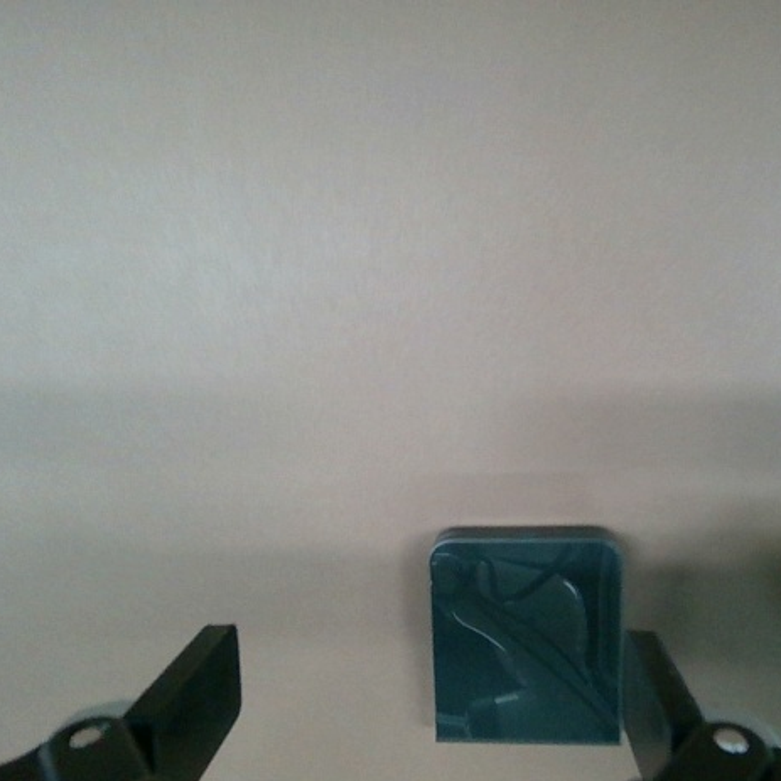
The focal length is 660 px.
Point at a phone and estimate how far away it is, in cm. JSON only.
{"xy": [527, 631], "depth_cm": 24.3}
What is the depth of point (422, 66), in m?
0.238
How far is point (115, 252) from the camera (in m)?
0.255
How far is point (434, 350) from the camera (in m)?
0.249
